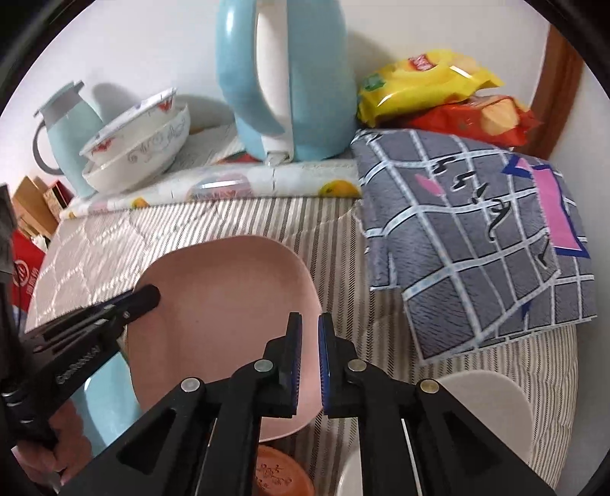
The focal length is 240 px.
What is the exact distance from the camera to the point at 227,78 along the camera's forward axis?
115 millimetres

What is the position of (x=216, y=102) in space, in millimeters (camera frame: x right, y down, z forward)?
(-157, -264, 307)

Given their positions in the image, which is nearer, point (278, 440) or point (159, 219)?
point (278, 440)

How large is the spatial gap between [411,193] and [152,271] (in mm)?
199

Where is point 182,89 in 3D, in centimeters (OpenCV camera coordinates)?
(-21.5, -28.7, 27.5)

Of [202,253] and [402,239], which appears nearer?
[402,239]

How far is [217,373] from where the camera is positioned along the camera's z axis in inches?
5.71

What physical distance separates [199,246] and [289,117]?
0.451 ft

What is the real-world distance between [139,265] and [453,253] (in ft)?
0.940

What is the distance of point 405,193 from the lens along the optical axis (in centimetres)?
13.8

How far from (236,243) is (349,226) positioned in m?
0.098

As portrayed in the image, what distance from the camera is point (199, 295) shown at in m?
0.166

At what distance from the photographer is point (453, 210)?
14.6 centimetres

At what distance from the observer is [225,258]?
17.2 centimetres

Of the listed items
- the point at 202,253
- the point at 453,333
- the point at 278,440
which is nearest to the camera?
the point at 453,333

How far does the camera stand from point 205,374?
14.4 cm

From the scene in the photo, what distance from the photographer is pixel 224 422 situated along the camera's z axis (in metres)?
0.051

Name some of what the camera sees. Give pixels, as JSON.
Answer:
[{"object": "white bowl", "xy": [492, 411]}, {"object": "small brown dish", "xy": [278, 473]}]
